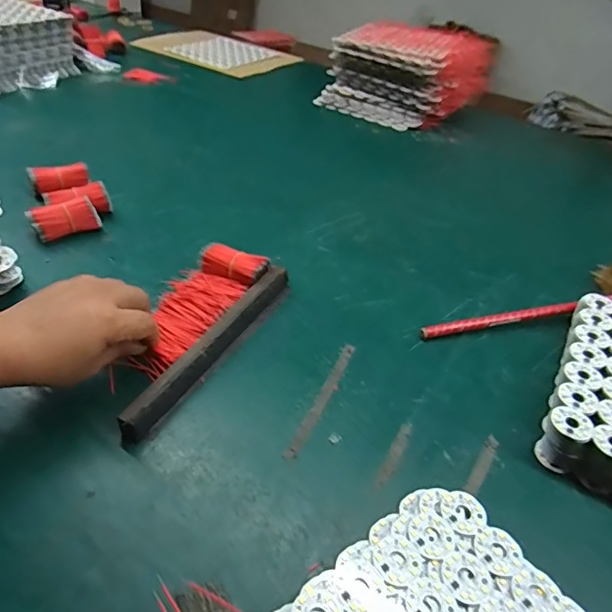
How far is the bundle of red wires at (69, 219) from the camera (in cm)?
57.5
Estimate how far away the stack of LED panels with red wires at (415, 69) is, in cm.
100.1
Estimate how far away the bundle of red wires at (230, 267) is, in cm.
52.6
